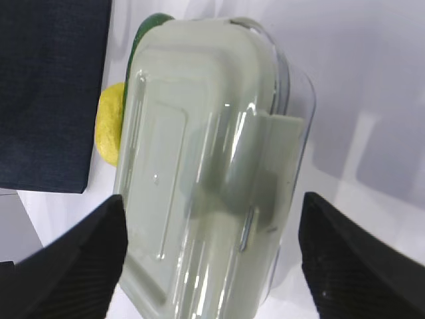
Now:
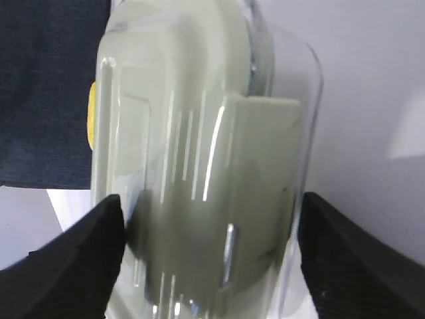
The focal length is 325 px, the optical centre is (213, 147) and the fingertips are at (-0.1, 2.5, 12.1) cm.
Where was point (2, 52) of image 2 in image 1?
[8, 62]
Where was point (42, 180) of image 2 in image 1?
[34, 182]
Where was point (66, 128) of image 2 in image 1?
[63, 133]
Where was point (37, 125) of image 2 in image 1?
[37, 129]
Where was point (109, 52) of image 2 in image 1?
[145, 67]
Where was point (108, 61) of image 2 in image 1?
[143, 74]
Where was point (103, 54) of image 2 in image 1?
[138, 67]
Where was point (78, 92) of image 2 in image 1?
[76, 101]
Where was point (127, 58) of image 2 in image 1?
[165, 74]
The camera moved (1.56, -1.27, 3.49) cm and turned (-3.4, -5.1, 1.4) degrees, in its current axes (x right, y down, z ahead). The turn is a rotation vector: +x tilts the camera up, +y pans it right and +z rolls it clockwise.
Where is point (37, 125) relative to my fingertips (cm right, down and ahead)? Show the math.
In image 1: (37, 129)
Lens distortion: small
Corrected for the turn = (37, 129) rotated by (3.4, 5.1, -1.4) degrees = (71, 115)
Parallax in x = 71 - 37 = 34 px
Pixels from centre = 71 - 213 = -142 px
Depth = (focal length * move right - pixels from centre * move ahead) / parallax = (325 * 1.56 - (-142) * 3.49) / 34 = (507 - (-495.58)) / 34 = 1002.58 / 34 = 29.5 cm
Right of the camera = (x - centre x) * depth / focal length = (37 - 213) * 29.5 / 325 = -16.0 cm
Down from the camera = (y - centre y) * depth / focal length = (125 - 147) * 29.5 / 325 = -2.0 cm
From the fingertips = (right, down, depth) - fingertips = (-16.0, -2.0, 29.5) - (-0.1, 2.5, 12.1) = (-15.9, -4.5, 17.4) cm
Would closing now pinch that exact spot? no
